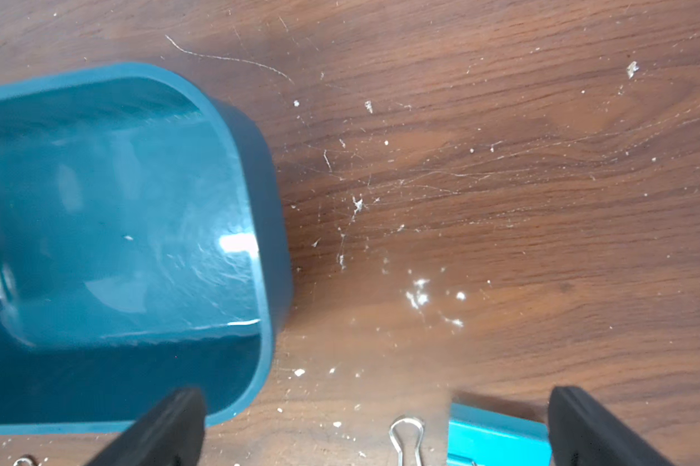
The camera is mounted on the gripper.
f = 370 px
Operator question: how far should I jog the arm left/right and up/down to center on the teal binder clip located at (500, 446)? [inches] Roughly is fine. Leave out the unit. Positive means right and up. 3, -4
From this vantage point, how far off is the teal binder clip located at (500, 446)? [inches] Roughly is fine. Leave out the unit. 8
